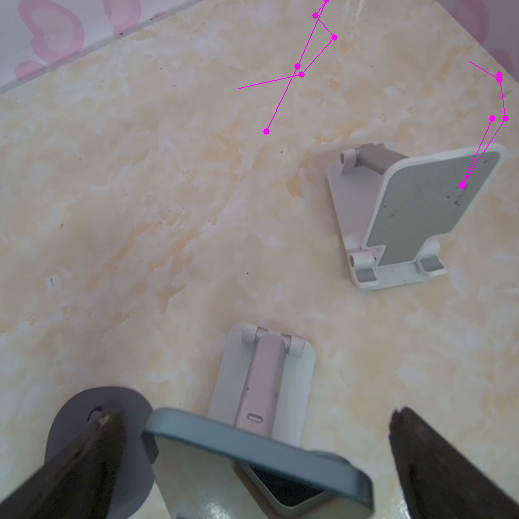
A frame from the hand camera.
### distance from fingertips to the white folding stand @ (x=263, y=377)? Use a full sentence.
The Euclidean distance from the gripper fingertips to the white folding stand @ (x=263, y=377) is 3.2 inches.

